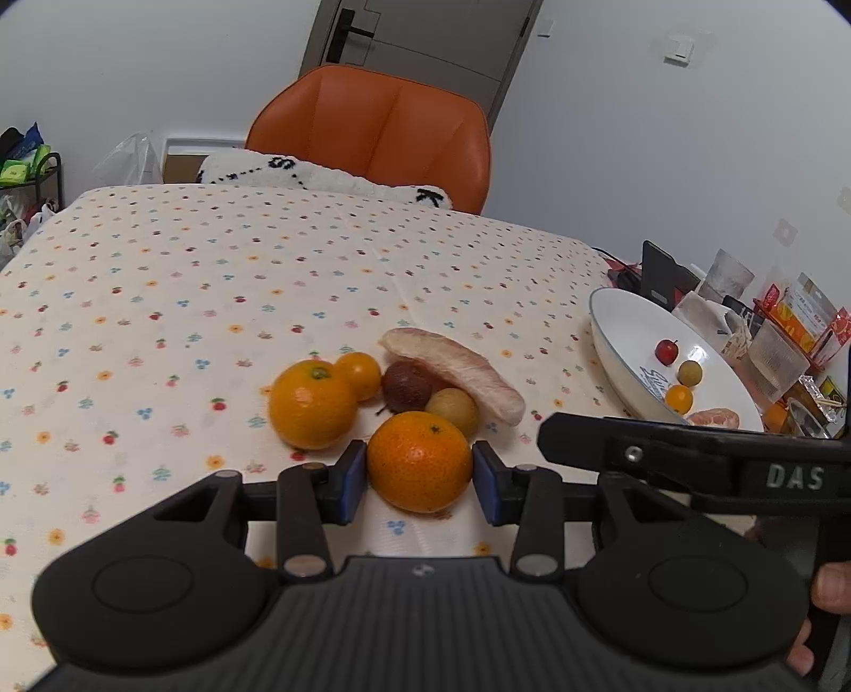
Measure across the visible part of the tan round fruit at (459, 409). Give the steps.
Actual size ≈ 2.6 cm
Opposite edges: (433, 393), (479, 422)
Apparent size = sqrt((479 - 433)^2 + (422 - 393)^2) = 54 px
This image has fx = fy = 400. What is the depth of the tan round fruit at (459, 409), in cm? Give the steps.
Depth = focal length * actual size / apparent size = 400 * 2.6 / 54 = 19.3 cm
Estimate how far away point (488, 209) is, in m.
1.630
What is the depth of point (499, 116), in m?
1.524
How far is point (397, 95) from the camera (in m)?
0.672
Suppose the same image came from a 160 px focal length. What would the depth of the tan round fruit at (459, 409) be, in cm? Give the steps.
Depth = focal length * actual size / apparent size = 160 * 2.6 / 54 = 7.7 cm
